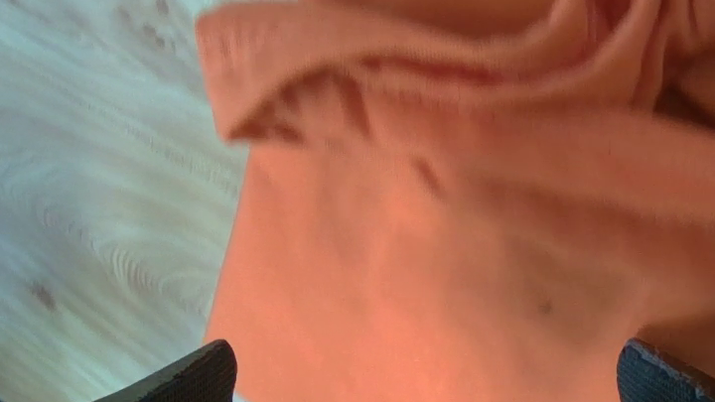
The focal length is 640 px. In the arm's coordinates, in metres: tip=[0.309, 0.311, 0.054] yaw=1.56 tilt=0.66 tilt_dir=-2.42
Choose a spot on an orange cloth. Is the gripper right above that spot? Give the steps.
Orange cloth: at (496, 222)
Spot straight below the gripper: (472, 304)
Error right in the picture ≈ 0.009 m
Error up in the picture ≈ 0.025 m
Picture right, in the arm's axes = (cos(yaw), sin(yaw)) = (cos(1.56), sin(1.56)) = (0.011, 1.000)
Picture up, in the arm's axes = (-sin(yaw), cos(yaw)) = (-1.000, 0.011)
Move = error right * picture right + error up * picture up = 0.009 * (0.011, 1.000) + 0.025 * (-1.000, 0.011) = (-0.025, 0.009) m
New position = tip + move = (0.309, 0.311) + (-0.025, 0.009) = (0.284, 0.320) m
Length of the move = sqrt((-0.025)^2 + 0.009^2) = 0.027 m
Lined up (within 0.02 m)? 0.027 >= 0.02, so no
